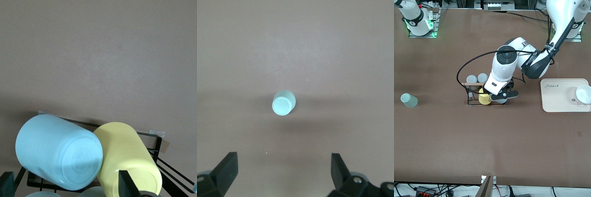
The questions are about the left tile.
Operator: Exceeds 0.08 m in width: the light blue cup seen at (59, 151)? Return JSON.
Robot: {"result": false}
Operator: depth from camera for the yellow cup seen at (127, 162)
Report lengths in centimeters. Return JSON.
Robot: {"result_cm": 16.7}
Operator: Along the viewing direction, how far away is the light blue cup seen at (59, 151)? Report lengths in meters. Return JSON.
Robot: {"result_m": 0.161}
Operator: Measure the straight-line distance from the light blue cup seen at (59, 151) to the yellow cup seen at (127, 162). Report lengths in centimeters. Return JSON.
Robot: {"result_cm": 6.5}
